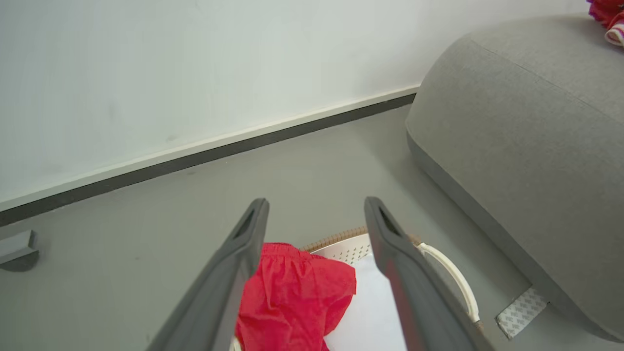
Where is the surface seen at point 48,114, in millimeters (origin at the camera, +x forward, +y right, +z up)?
(427, -504, 141)

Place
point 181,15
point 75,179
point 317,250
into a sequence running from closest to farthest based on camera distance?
point 317,250 < point 181,15 < point 75,179

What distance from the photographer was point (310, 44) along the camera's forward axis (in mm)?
553

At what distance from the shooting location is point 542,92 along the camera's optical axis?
33.2cm

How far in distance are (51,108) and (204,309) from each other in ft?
2.032

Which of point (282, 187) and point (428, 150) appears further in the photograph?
point (282, 187)

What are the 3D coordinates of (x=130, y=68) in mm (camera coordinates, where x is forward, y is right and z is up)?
(437, -343, 227)

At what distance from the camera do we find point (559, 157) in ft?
1.050

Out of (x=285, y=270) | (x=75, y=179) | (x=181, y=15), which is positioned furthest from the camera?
(x=75, y=179)

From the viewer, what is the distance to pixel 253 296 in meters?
0.293

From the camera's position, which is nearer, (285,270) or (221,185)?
(285,270)

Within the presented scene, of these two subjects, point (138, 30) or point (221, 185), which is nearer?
point (138, 30)

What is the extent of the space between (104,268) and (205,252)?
0.695 feet

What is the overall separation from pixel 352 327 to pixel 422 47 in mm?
769

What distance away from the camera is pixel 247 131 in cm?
65.0

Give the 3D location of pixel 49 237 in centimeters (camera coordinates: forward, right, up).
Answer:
(51.9, -60.7, -11.5)

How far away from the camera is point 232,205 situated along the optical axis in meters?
0.585

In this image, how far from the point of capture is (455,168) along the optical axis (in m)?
0.487

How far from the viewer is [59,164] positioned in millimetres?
502

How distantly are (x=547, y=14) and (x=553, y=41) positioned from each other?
74.4 centimetres

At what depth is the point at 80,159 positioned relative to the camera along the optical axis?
0.515 meters

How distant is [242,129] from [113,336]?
0.516m

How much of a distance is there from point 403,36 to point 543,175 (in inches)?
19.95
